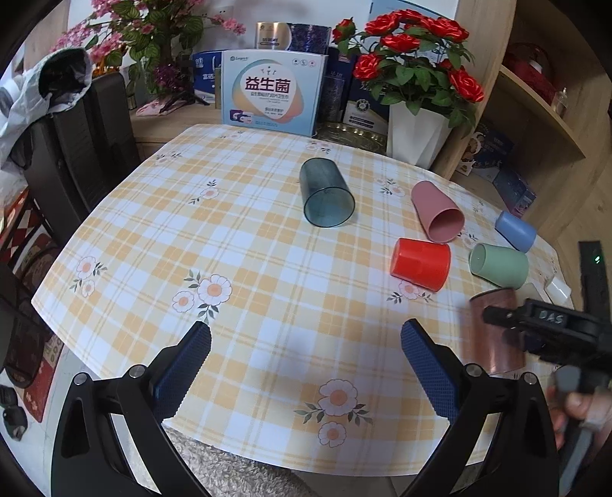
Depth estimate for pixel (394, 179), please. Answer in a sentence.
In this image, the depth of pixel (394, 179) is roughly 18.1 inches.

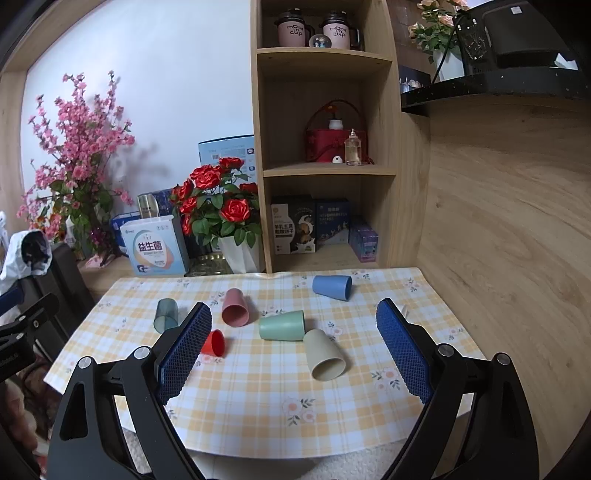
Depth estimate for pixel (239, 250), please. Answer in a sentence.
In this image, the depth of pixel (239, 250) is roughly 29.0 inches.

